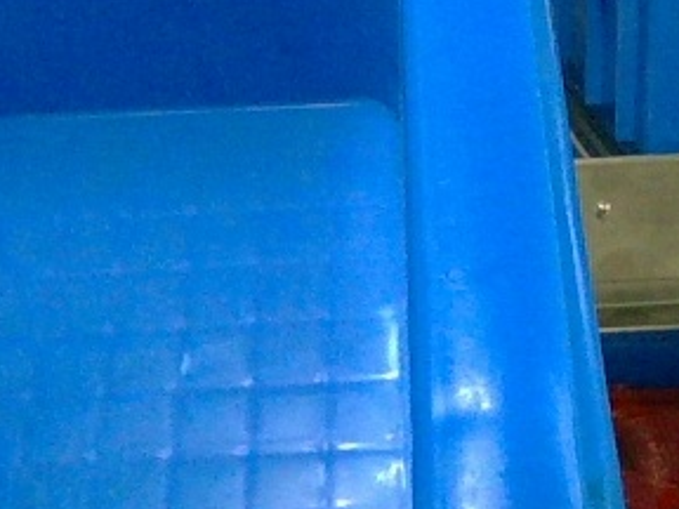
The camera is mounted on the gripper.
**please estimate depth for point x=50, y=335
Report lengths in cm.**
about 28.4 cm

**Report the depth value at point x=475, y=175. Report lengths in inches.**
about 3.9 in

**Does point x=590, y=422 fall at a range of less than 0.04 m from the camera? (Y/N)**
N

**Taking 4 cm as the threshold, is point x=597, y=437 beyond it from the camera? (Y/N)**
Y

